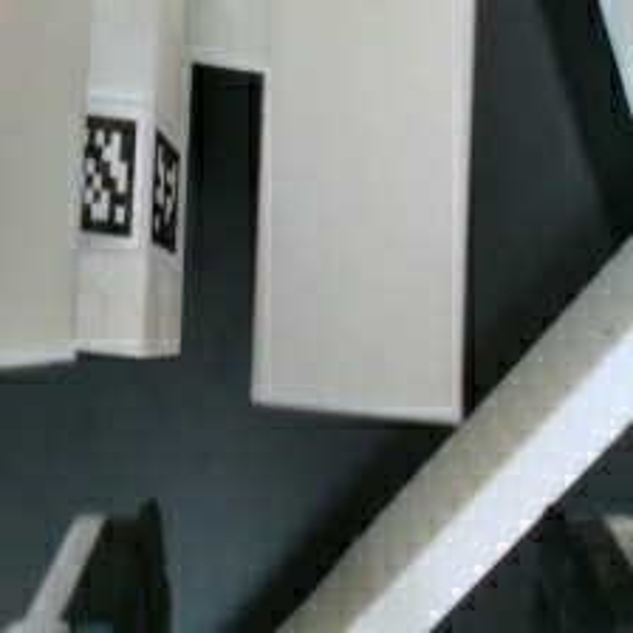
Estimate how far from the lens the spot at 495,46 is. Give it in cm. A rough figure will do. 17 centimetres or so.
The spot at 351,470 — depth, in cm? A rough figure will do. Around 21 centimetres.
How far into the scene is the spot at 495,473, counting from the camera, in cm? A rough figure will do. I'd say 18 centimetres.
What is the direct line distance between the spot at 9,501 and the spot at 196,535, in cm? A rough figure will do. About 9 centimetres.
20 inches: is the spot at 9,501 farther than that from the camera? No.
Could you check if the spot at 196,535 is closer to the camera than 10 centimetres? No.
